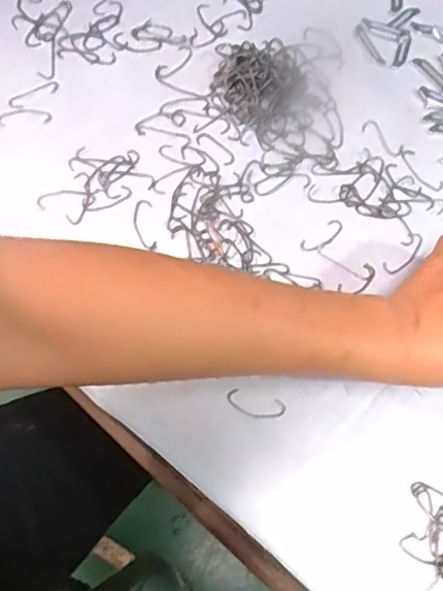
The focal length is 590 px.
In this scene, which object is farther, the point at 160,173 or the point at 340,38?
the point at 340,38

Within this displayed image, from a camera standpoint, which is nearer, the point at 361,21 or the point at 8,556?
the point at 8,556

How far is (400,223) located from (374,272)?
0.044m

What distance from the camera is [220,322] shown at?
28.5 centimetres

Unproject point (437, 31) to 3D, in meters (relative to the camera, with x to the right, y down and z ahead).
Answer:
(0.177, -0.216, 0.494)

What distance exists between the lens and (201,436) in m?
0.372

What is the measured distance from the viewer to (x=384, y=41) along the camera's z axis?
48.4cm

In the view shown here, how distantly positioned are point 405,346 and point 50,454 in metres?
0.299

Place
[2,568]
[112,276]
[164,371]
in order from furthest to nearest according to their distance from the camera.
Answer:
[2,568], [164,371], [112,276]

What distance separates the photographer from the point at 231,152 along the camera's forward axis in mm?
446

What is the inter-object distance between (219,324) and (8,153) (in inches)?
9.71

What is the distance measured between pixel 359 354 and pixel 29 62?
0.339 m

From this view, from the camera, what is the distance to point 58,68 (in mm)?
463

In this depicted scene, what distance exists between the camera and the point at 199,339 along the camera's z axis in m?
0.285

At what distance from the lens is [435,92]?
0.471 meters

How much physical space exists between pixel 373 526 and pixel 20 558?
253 mm

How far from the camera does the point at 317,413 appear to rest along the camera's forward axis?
380 mm

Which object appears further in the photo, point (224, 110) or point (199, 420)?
point (224, 110)

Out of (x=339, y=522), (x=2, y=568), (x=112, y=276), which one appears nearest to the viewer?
(x=112, y=276)

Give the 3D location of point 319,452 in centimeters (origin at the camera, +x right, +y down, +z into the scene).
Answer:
(6.3, 10.1, 37.2)

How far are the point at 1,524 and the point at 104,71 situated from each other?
13.77 inches

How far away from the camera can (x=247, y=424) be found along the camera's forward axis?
1.229 ft

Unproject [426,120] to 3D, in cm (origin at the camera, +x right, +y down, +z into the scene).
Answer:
(15.9, -13.6, 46.4)
